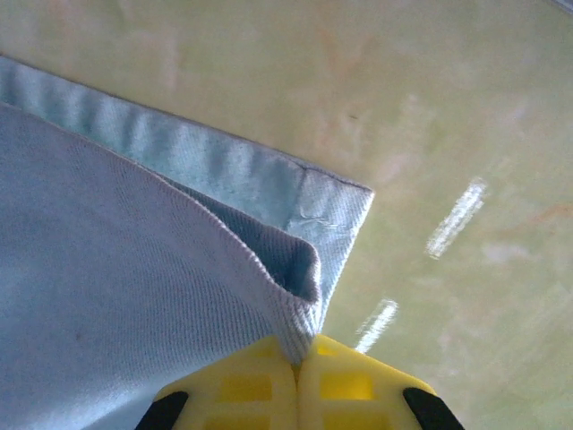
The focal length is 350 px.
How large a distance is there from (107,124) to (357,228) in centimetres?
10.7

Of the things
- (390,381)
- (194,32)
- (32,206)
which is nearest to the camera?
(390,381)

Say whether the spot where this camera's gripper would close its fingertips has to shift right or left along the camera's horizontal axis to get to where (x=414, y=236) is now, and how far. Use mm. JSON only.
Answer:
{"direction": "right", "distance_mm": 48}

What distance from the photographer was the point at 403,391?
6.3 cm

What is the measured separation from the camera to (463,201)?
0.435 ft

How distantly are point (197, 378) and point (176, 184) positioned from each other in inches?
3.45

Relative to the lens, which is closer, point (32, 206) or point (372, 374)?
point (372, 374)

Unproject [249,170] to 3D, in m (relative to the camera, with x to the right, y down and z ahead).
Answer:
(-0.016, -0.018, 0.136)

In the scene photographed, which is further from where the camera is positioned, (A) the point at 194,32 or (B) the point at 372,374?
(A) the point at 194,32

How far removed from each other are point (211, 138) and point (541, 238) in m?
0.134

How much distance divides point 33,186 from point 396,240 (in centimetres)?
14.9

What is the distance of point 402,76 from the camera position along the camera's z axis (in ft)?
0.396

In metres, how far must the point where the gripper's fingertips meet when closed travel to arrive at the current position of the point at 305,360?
0.019

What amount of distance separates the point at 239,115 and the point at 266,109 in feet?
0.034

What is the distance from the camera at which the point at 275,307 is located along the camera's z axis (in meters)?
0.087

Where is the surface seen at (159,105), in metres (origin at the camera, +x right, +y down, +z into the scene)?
(-0.049, -0.042, 0.132)

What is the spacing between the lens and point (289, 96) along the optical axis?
0.126 m

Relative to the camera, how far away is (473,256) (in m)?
0.139

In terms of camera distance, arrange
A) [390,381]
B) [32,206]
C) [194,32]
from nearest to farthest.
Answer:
1. [390,381]
2. [194,32]
3. [32,206]

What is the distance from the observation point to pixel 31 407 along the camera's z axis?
0.492ft

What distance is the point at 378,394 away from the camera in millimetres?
63

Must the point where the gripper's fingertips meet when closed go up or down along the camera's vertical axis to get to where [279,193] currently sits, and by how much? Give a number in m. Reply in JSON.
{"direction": "up", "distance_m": 0.045}

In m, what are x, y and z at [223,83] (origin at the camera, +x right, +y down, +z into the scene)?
(-0.024, -0.048, 0.127)

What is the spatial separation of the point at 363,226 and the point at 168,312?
8.3 centimetres

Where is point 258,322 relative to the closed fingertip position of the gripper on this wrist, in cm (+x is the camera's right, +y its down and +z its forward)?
(-1.2, -0.1, 2.2)

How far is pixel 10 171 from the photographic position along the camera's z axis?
0.460 ft

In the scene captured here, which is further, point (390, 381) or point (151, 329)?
point (151, 329)
